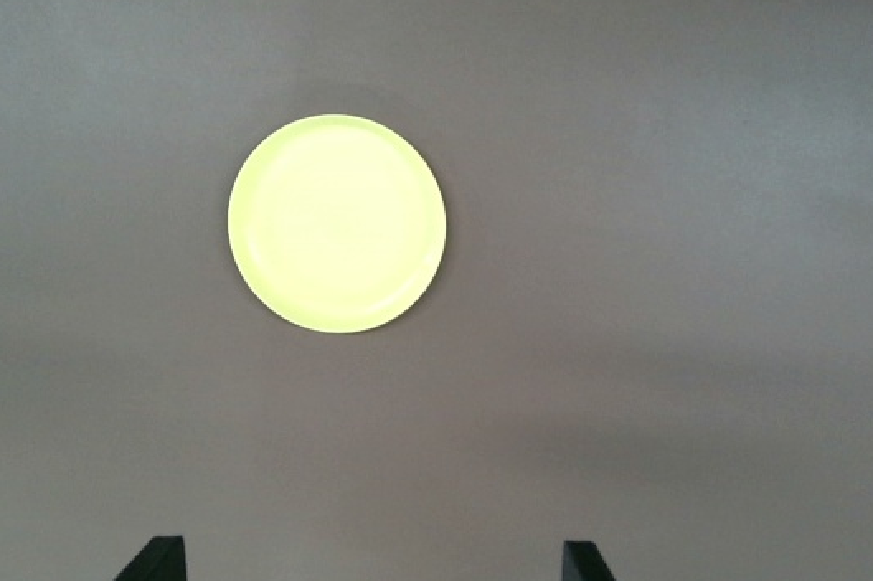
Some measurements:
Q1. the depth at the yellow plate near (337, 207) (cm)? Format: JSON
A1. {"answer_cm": 55.6}

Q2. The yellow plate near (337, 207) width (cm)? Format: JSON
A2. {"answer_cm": 18.6}

